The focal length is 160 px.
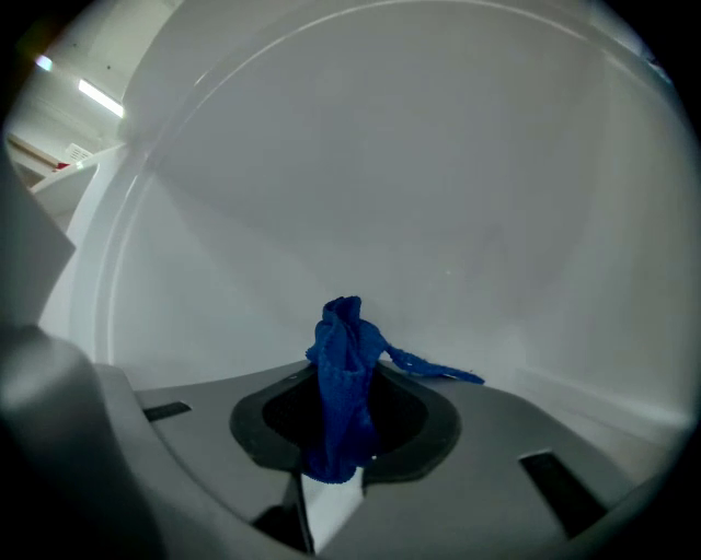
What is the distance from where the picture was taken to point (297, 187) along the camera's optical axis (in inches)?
7.20

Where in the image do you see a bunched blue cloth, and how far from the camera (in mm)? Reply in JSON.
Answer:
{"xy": [344, 360], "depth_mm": 87}

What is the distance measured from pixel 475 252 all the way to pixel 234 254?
0.914ft

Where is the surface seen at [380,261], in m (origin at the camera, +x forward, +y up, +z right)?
(0.155, 0.014, 0.028)

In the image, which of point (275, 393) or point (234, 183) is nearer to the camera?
point (275, 393)

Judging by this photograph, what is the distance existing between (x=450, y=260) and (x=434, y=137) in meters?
0.145

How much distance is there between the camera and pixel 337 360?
84 mm

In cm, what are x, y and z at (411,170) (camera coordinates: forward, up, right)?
(15.1, 11.3, 6.3)

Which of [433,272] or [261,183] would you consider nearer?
[433,272]

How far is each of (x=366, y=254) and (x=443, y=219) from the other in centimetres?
8.1

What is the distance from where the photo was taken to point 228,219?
0.202 metres

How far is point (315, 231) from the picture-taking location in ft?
0.577

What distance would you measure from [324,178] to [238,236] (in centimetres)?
13.8

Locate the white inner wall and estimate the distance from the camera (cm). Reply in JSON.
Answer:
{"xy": [438, 197], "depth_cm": 14.2}

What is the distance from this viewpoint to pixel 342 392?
0.247ft

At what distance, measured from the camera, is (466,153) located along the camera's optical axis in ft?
0.437

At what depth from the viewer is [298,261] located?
178 mm

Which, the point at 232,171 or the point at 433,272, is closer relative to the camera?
the point at 433,272

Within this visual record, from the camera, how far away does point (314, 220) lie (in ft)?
0.579
